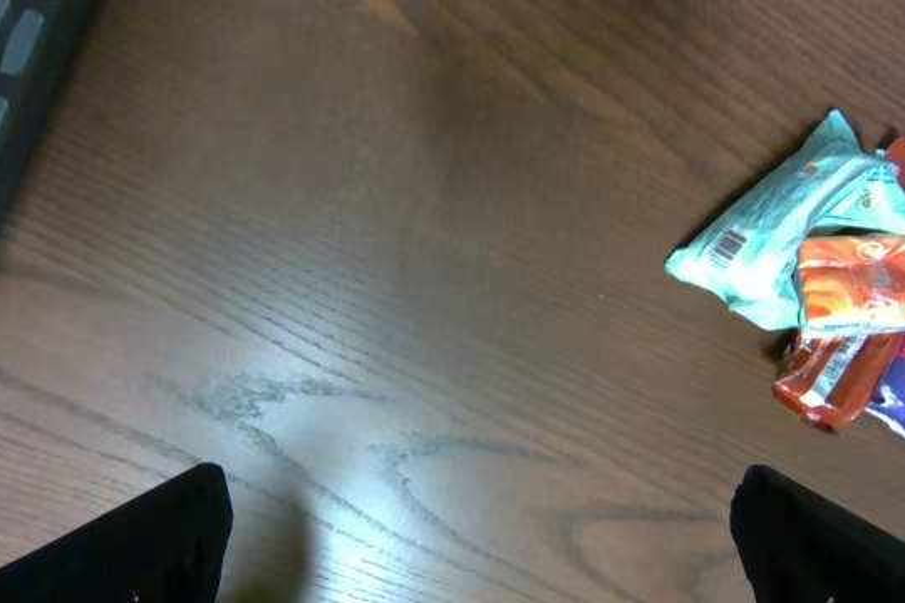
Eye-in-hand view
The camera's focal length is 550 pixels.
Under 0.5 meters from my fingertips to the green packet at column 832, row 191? yes
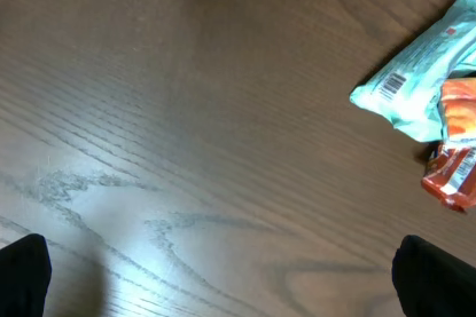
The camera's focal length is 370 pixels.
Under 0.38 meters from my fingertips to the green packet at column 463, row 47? yes
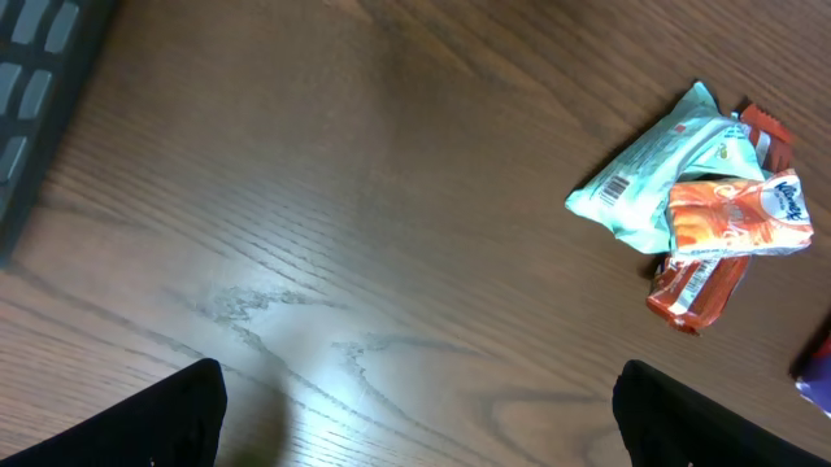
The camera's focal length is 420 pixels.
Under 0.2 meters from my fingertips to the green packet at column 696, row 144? no
